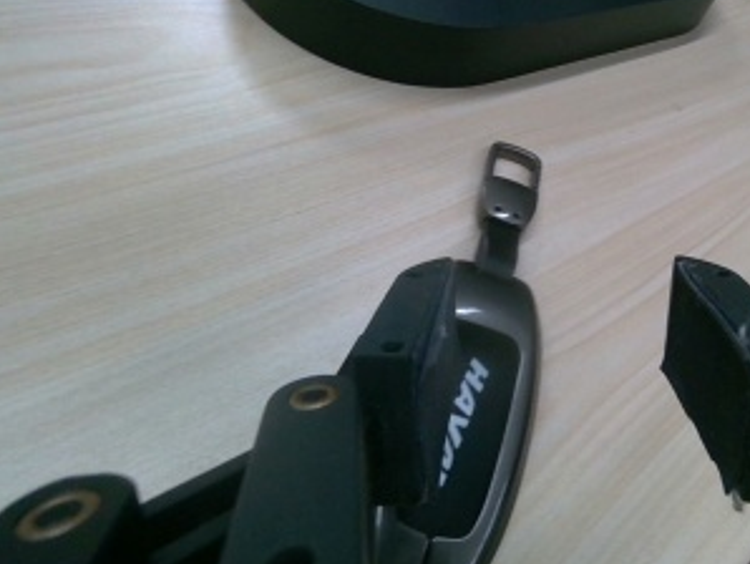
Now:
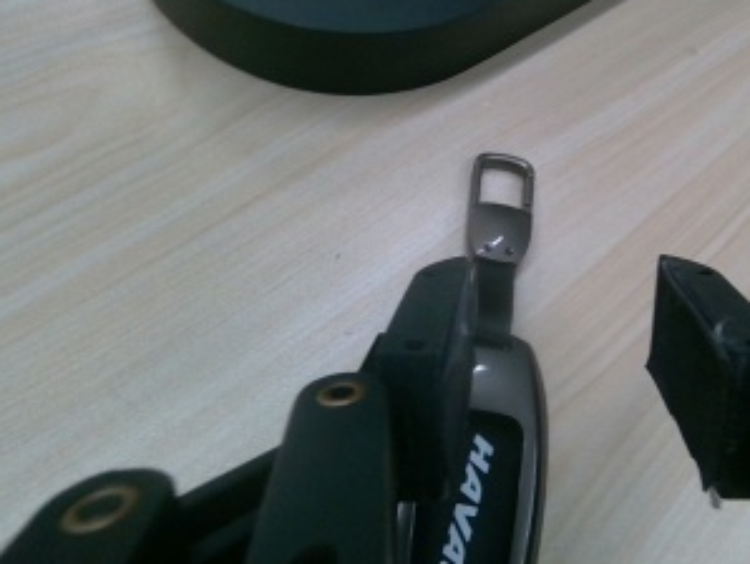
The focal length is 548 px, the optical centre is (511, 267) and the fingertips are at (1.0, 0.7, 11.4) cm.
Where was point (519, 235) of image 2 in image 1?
[525, 207]
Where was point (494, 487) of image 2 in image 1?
[486, 408]
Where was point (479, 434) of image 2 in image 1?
[476, 358]
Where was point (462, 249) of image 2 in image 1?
[473, 213]
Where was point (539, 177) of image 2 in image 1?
[545, 173]
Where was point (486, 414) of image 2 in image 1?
[487, 333]
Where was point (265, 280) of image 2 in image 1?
[291, 205]
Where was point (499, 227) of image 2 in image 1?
[509, 197]
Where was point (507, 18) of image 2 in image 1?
[530, 43]
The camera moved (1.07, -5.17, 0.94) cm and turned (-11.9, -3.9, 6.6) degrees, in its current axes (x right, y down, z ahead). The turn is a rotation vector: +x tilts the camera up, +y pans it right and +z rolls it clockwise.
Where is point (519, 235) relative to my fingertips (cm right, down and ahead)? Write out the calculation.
Same point in image 1: (525, 207)
Lens distortion: small
Without the rotation = (525, 207) rotated by (11.9, 3.9, -6.6) degrees = (550, 84)
Parallax in y = 84 - 235 = -151 px
Pixels from centre = 84 - 267 = -183 px
Depth = (focal length * move down - pixels from centre * move ahead) / parallax = (548 * (-5.17) - (-183) * 0.94) / (-151) = (-2833.16 - (-172.02)) / (-151) = -2661.14 / (-151) = 17.6 cm
Right of the camera = (x - centre x) * depth / focal length = (519 - 511) * 17.6 / 548 = 0.3 cm
Down from the camera = (y - centre y) * depth / focal length = (235 - 267) * 17.6 / 548 = -1.0 cm
Offset = (right, down, depth) - fingertips = (0.3, -1.0, 17.6) - (1.0, 0.7, 11.4) = (-0.7, -1.7, 6.2) cm
Would the fingertips close on that exact spot? no
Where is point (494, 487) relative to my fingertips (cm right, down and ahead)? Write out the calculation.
Same point in image 1: (486, 408)
Lens distortion: small
Without the rotation = (486, 408) rotated by (11.9, 3.9, -6.6) degrees = (533, 291)
Parallax in y = 291 - 487 = -196 px
Pixels from centre = 291 - 267 = 24 px
Depth = (focal length * move down - pixels from centre * move ahead) / parallax = (548 * (-5.17) - 24 * 0.94) / (-196) = (-2833.16 - 22.56) / (-196) = -2855.72 / (-196) = 14.6 cm
Right of the camera = (x - centre x) * depth / focal length = (494 - 511) * 14.6 / 548 = -0.5 cm
Down from the camera = (y - centre y) * depth / focal length = (487 - 267) * 14.6 / 548 = 5.9 cm
Offset = (right, down, depth) - fingertips = (-0.5, 5.9, 14.6) - (1.0, 0.7, 11.4) = (-1.5, 5.2, 3.2) cm
Would the fingertips close on that exact spot? no
